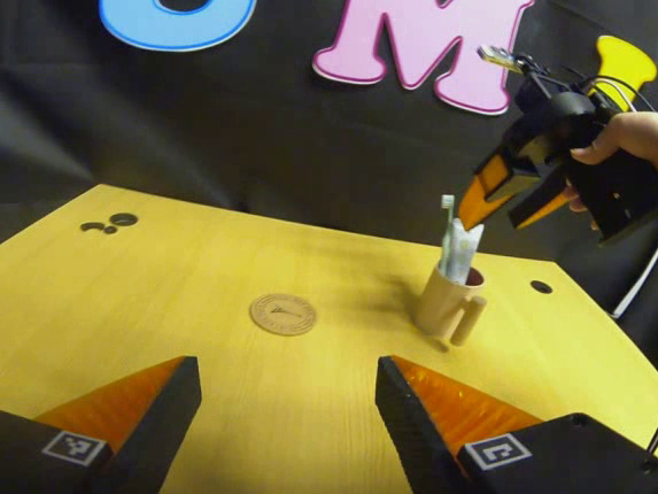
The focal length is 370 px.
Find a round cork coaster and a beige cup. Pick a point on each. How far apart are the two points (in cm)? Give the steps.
Round cork coaster: pixel (283, 314), depth ≈ 46.2 cm
Beige cup: pixel (446, 305), depth ≈ 42.9 cm
Gap in the image plane ≈ 21.1 cm
Depth gap = 46.2 - 42.9 = 3.3 cm
Straight-line distance = √(gap in the image plane² + depth gap²) = √(21.1² + 3.3²) = 21.4 cm
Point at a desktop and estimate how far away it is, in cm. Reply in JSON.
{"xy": [202, 273], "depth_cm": 51.6}
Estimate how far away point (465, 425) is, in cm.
8.7
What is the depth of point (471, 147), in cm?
62.4
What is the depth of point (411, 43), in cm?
52.7
